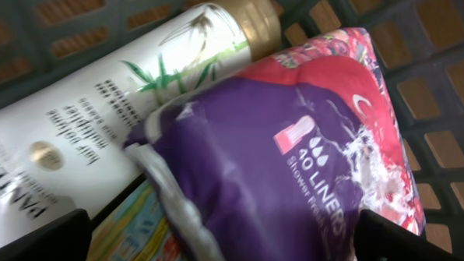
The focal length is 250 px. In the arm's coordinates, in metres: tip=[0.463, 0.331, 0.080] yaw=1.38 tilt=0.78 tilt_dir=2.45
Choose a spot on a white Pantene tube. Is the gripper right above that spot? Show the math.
White Pantene tube: pixel (50, 166)
Spot straight below the gripper: (215, 224)
Error right in the picture ~ -0.059 m
Error up in the picture ~ 0.020 m
Picture right, in the arm's axes = (cos(yaw), sin(yaw)) = (cos(1.38), sin(1.38)) = (0.190, 0.982)
Picture up, in the arm's axes = (-sin(yaw), cos(yaw)) = (-0.982, 0.190)
Move = error right * picture right + error up * picture up = -0.059 * (0.190, 0.982) + 0.020 * (-0.982, 0.190) = (-0.031, -0.054) m
New position = tip + move = (0.463, 0.331) + (-0.031, -0.054) = (0.432, 0.277) m
Distance to move = sqrt((-0.031)**2 + (-0.054)**2) = 0.062 m
Lined up (within 0.02 m)? 0.062 >= 0.02, so no
